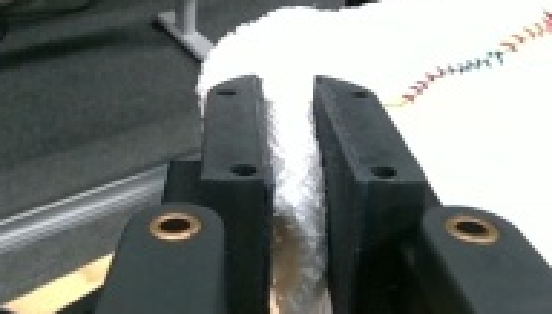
lens-to-pixel column 403, row 73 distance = 12.3 cm
pixel column 127, row 133 distance from lens = 146.6 cm
sensor-to-pixel column 67, row 82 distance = 159.9 cm
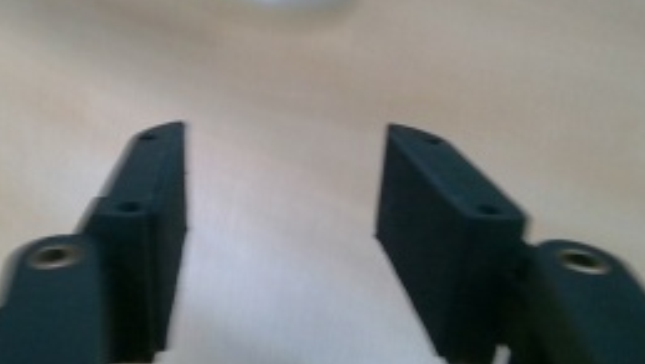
lens-to-pixel column 265, row 350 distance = 14.1 cm
pixel column 486, row 245 distance from lens = 7.7 cm
sensor-to-pixel column 88, row 133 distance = 17.1 cm
